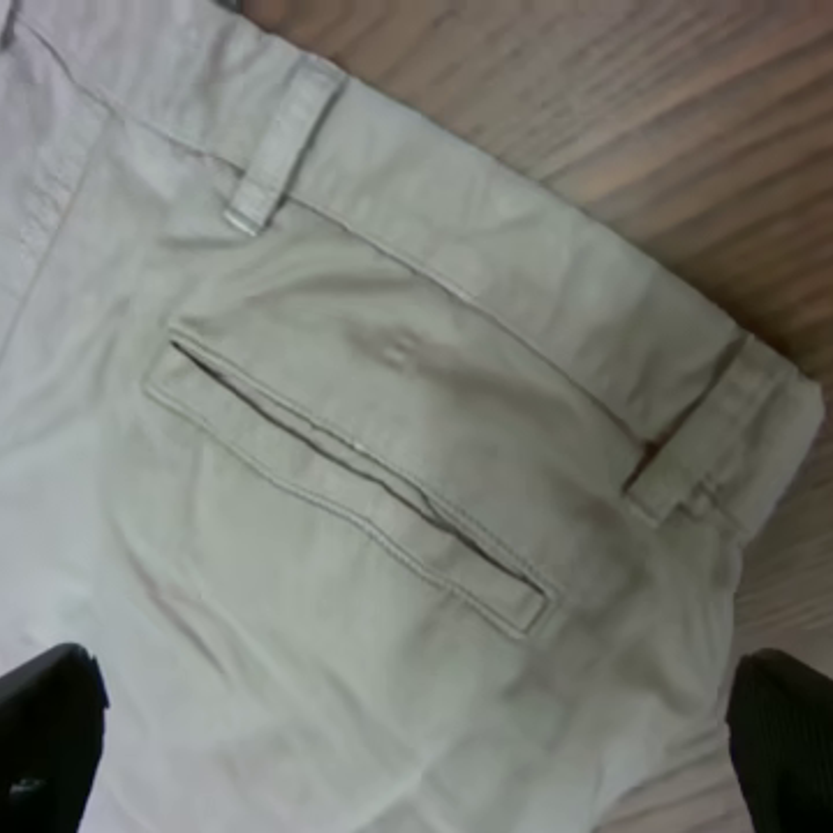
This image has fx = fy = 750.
With pixel x increasing to the right, is the cloth seen at (186,385)'s x-coordinate minus the image centre's x positive or negative?
negative

Which side should I shove the cloth seen at (186,385) from, right or left, so it slides out of the frame across the closer side edge?
right

